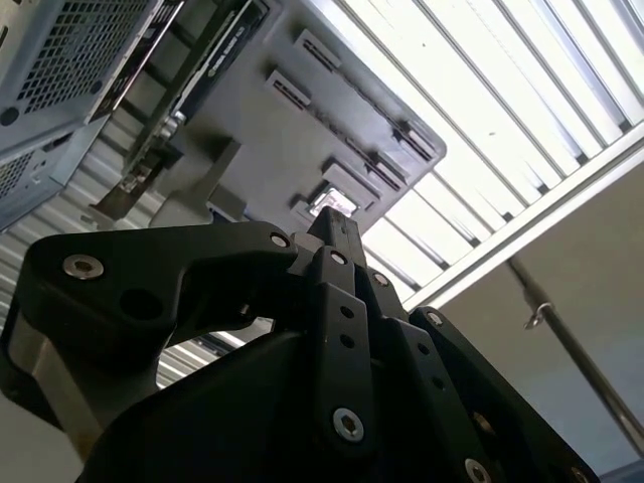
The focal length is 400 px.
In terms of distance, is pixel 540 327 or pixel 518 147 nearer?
pixel 518 147

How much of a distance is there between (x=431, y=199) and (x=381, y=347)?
0.305m

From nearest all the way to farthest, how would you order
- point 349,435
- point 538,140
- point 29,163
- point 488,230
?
1. point 349,435
2. point 29,163
3. point 538,140
4. point 488,230

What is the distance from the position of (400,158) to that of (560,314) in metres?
0.500

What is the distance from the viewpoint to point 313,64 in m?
0.310

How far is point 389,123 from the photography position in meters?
0.332

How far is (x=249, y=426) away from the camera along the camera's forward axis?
0.203 ft

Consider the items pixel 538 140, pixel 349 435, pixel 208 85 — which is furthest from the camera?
pixel 538 140

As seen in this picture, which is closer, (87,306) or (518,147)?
(87,306)

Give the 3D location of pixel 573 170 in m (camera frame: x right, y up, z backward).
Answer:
(0.232, 0.065, -0.364)

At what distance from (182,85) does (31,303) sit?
0.221 m

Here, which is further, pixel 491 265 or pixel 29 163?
pixel 491 265

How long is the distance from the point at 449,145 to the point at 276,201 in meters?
0.164

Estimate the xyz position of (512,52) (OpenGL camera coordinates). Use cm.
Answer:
(15.2, 14.9, -31.3)

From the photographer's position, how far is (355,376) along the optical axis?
0.073 m

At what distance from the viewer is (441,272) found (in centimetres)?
42.2

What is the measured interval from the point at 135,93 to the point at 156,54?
3.8cm

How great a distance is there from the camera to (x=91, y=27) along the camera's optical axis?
0.658ft

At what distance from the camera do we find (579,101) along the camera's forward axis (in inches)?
13.06

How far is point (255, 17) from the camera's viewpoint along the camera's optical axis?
240 mm

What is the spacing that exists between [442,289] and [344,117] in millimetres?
218

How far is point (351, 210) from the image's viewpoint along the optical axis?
36.6 centimetres

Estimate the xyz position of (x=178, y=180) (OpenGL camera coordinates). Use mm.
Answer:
(-131, 55, -364)
